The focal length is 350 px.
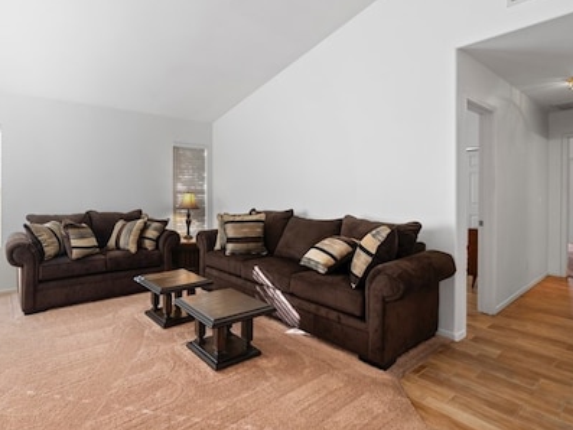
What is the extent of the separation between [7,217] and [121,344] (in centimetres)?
254

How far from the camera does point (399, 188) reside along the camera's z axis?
11.9 feet

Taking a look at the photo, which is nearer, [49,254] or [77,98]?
[49,254]

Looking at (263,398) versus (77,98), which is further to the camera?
(77,98)

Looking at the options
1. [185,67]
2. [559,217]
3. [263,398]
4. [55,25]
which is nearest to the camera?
[263,398]

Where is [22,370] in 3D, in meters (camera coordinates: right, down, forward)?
(-1.81, 1.07, 2.16)

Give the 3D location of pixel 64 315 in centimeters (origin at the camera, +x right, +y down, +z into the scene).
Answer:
(-219, 99, 314)

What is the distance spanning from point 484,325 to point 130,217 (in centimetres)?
405

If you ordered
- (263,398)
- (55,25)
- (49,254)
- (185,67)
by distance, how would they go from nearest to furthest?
(263,398) < (55,25) < (49,254) < (185,67)

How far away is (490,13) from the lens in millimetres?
2963

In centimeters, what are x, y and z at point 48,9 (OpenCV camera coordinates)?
(-204, -176, 250)

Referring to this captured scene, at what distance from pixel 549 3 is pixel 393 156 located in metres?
1.51

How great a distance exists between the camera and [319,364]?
8.77 ft

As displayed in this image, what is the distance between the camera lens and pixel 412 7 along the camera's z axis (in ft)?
11.1

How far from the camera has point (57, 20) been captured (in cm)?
266

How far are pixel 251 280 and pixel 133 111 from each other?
10.3 ft

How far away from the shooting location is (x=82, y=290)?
11.3 ft

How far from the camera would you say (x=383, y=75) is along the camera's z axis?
11.9ft

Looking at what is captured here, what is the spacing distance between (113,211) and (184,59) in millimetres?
2357

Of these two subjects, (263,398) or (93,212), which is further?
(93,212)

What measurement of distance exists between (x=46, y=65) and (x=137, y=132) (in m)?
1.68

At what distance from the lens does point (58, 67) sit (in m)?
3.32

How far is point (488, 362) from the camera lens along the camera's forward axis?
2.97m
